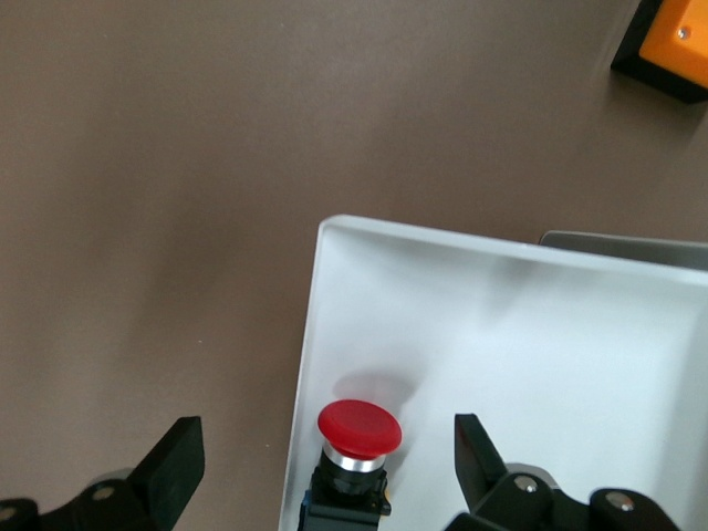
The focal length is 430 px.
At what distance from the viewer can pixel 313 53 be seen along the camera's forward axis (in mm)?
323

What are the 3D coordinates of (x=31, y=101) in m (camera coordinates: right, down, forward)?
(-0.243, -0.124, 0.317)

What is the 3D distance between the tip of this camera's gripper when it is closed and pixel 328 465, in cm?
3.8

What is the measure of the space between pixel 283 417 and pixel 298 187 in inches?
7.75

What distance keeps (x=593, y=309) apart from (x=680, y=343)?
4.9 centimetres

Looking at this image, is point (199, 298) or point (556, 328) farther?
point (199, 298)

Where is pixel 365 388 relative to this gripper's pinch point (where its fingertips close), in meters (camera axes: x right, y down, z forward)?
(0.015, -0.001, 0.045)

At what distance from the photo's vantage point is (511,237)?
0.354m

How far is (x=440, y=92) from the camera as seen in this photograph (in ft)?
1.090

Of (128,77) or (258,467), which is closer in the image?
(128,77)

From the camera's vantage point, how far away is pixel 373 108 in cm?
33.2

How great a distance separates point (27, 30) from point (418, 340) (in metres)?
0.355

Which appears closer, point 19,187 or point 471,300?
point 471,300

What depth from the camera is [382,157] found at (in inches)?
13.31

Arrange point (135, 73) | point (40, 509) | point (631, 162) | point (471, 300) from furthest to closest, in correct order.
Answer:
point (40, 509), point (631, 162), point (135, 73), point (471, 300)

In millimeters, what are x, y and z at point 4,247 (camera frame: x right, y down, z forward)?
(-278, -16, 335)

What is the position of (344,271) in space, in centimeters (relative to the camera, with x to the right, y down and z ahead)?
(-0.6, 0.2, 19.9)

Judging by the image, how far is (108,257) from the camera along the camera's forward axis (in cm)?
34.0

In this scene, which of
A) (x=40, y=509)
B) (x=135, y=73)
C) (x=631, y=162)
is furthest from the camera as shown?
(x=40, y=509)

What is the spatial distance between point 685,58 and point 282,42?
0.911 ft

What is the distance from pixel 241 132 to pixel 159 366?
204mm

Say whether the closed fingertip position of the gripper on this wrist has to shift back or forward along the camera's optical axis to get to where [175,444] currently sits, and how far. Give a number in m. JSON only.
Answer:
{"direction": "back", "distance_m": 0.035}

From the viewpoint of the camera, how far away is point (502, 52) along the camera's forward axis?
0.329 m

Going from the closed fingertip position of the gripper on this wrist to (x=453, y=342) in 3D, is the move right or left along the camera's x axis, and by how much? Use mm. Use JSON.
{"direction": "right", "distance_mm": 58}

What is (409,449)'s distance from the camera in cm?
21.6

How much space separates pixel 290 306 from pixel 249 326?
38 millimetres

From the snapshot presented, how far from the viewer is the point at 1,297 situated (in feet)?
1.120
